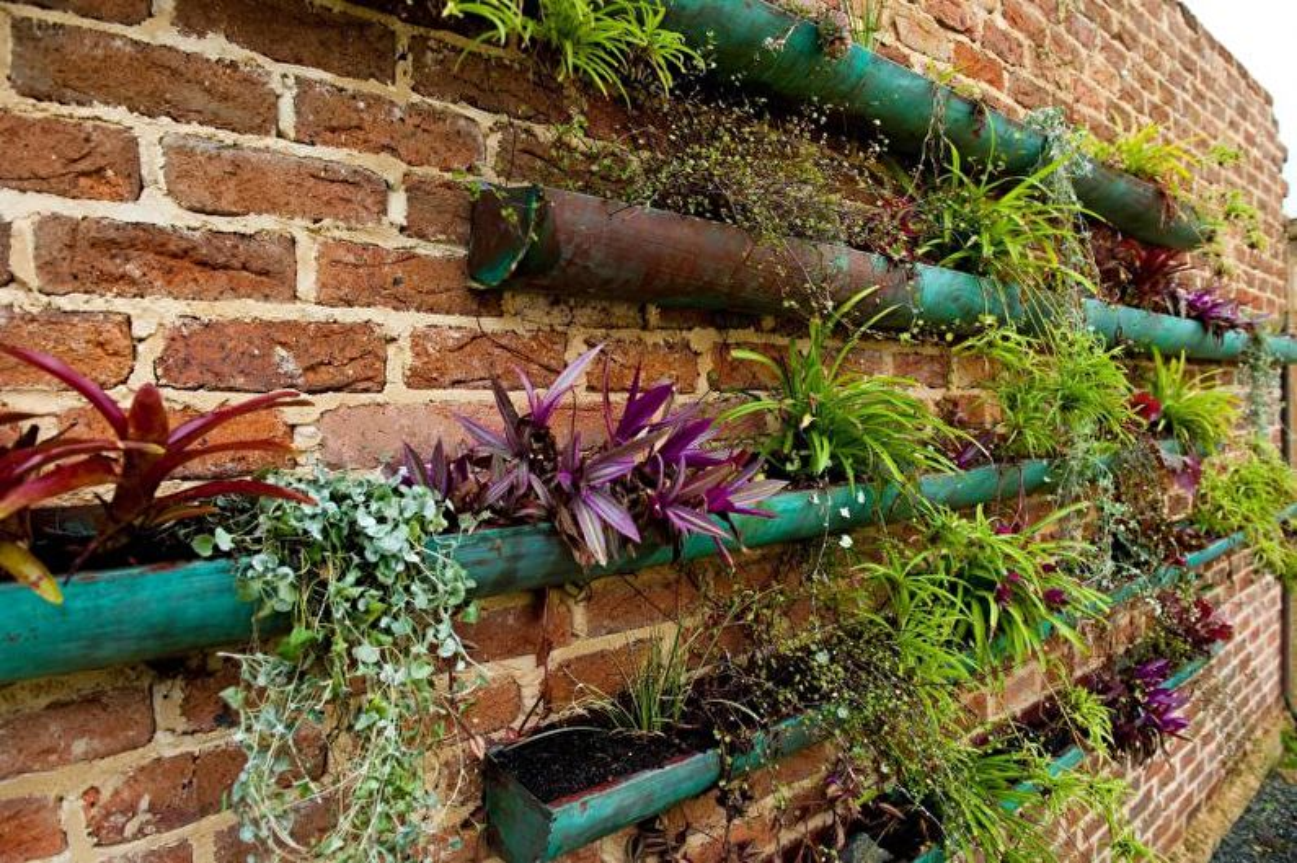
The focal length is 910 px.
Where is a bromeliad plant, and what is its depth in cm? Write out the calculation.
Location: (604, 473)
Edge pixels: (408, 454), (780, 486)
Size in pixels = √((780 − 408)² + (486 − 454)²) = 373 px
Real size ≈ 34.5 cm
Depth = focal length × real size / size in pixels = 910 × 34.5 / 373 = 84.2 cm
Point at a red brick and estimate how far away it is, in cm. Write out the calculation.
Location: (160, 261)
Edge pixels: (36, 252), (294, 271)
Size in pixels = √((294 − 36)² + (271 − 252)²) = 259 px
Real size ≈ 20.6 cm
Depth = focal length × real size / size in pixels = 910 × 20.6 / 259 = 72.4 cm
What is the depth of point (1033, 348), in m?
1.461
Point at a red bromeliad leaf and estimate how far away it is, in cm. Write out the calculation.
Location: (235, 490)
Edge pixels: (157, 500), (314, 498)
Size in pixels = √((314 − 157)² + (500 − 498)²) = 157 px
Real size ≈ 11.2 cm
Depth = focal length × real size / size in pixels = 910 × 11.2 / 157 = 64.9 cm
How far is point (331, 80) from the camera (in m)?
0.809
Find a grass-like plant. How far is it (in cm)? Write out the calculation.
Location: (992, 583)
Edge pixels: (865, 563), (1106, 606)
Size in pixels = √((1106 − 865)² + (606 − 563)²) = 245 px
Real size ≈ 35.0 cm
Depth = focal length × real size / size in pixels = 910 × 35.0 / 245 = 130.0 cm
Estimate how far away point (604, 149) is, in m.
0.992
